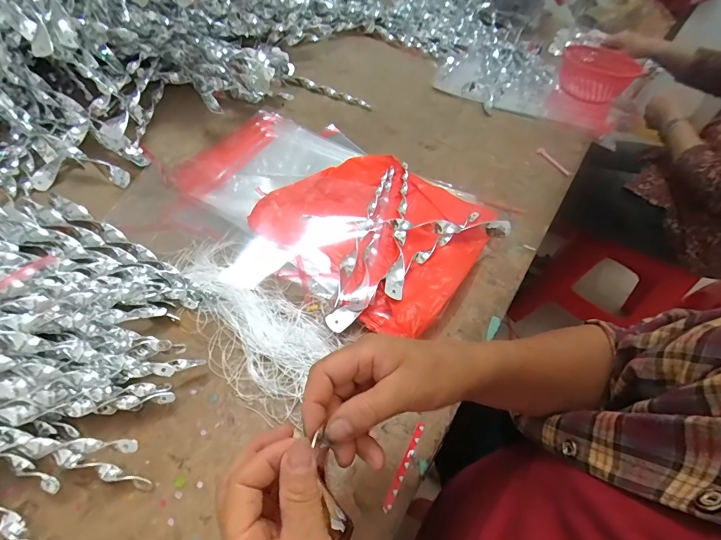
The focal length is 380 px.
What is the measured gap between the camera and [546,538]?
0.889ft

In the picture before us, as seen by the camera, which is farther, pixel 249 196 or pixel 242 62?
pixel 242 62

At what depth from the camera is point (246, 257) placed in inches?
18.91

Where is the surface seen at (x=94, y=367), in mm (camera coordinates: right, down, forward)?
(-245, 90, 345)

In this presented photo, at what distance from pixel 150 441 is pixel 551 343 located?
0.366m

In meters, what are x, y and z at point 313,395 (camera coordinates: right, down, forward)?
(-0.030, 0.080, 0.241)

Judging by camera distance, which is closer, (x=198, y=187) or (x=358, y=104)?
(x=198, y=187)

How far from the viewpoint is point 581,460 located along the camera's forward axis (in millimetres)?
277

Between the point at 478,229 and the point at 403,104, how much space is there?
45.7 cm

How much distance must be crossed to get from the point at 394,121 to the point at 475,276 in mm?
424

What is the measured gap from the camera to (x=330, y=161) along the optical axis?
65.8 centimetres

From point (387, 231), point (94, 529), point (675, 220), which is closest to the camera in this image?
point (94, 529)

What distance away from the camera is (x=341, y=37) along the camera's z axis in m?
1.059

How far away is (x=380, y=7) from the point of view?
106.6 cm

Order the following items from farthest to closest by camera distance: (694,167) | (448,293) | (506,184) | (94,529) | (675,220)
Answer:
(675,220) → (694,167) → (506,184) → (448,293) → (94,529)

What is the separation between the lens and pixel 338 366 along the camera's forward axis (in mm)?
248

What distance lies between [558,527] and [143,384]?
0.363 m

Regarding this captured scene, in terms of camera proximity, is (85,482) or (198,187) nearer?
(85,482)

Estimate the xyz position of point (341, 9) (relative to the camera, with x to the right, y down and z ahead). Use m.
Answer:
(-0.054, -0.759, 1.092)

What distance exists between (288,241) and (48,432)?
1.010 ft

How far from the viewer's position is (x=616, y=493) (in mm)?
239

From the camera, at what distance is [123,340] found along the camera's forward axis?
0.370 m

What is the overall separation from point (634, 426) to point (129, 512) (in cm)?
38.4
